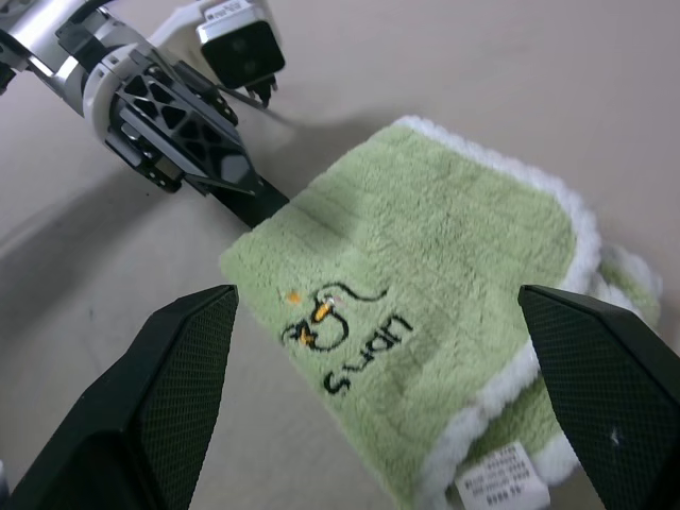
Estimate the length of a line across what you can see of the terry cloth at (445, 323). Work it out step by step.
Actual size ~ 12.8 cm
Edge pixels: (334, 413), (588, 210)
Apparent size = sqrt((588 - 334)**2 + (413 - 210)**2) = 325 px
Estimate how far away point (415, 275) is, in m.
0.179
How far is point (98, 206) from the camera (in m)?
0.310
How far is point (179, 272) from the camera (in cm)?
25.4
